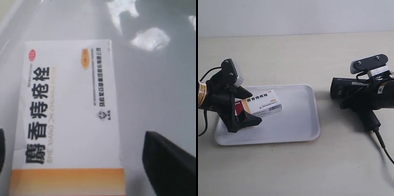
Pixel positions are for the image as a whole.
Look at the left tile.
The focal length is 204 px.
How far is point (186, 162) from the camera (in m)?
0.083
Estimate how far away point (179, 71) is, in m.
0.164
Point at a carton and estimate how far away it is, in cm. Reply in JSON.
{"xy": [67, 120], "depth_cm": 11.6}
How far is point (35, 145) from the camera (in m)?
0.110
